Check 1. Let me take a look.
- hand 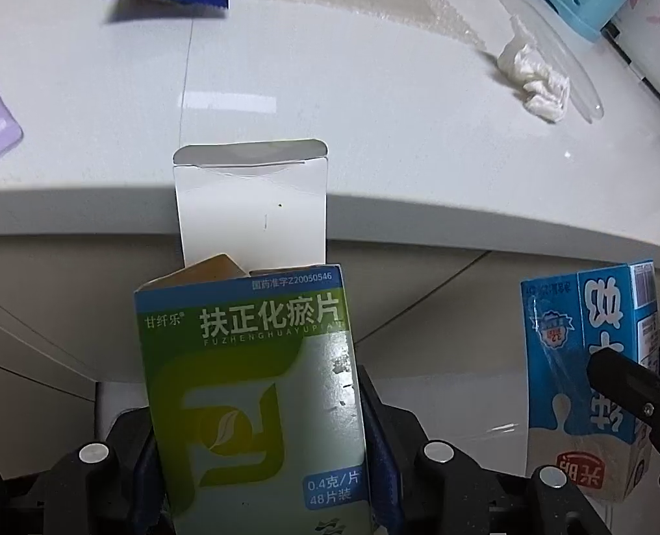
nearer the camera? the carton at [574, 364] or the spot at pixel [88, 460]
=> the spot at pixel [88, 460]
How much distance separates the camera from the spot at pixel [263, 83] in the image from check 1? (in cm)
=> 17.1 centimetres
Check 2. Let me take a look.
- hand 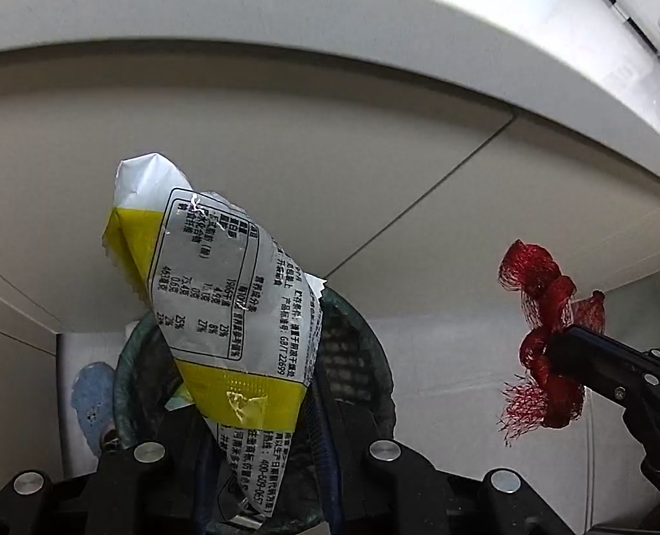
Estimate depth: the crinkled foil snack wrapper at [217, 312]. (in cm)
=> 8.6 centimetres
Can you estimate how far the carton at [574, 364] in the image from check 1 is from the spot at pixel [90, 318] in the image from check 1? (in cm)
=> 37.9 centimetres
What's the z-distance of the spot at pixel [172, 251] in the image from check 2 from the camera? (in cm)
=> 8.4 centimetres
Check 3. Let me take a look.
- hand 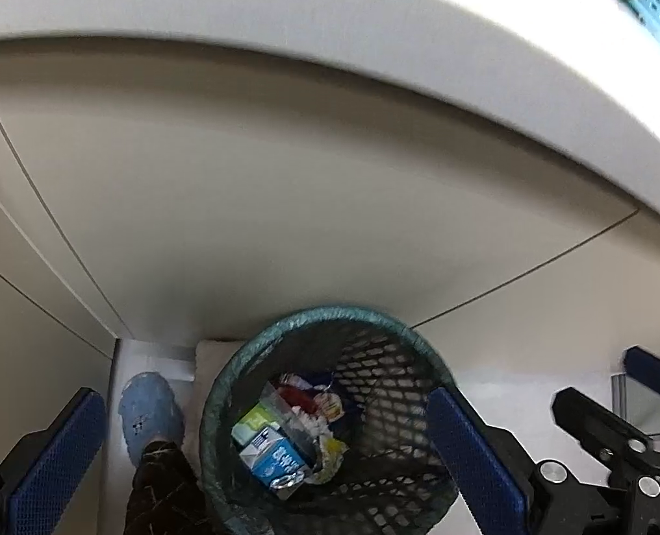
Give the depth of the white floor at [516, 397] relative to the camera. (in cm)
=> 103.3 centimetres
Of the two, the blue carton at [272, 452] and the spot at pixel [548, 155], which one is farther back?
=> the blue carton at [272, 452]
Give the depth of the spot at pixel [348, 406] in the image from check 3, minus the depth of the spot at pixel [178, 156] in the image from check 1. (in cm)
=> 44.5 centimetres
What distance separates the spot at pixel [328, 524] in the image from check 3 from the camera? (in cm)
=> 39.4 centimetres
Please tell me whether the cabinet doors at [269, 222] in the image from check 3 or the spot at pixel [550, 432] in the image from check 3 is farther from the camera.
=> the spot at pixel [550, 432] in the image from check 3
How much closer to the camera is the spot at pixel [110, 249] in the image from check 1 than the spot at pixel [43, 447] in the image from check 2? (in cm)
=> 27.8 centimetres
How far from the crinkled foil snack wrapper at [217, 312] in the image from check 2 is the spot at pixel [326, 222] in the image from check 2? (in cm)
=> 25.9 centimetres
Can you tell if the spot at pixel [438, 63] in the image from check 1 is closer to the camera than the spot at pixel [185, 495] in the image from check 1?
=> nope
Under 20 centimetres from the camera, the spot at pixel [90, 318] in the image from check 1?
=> nope
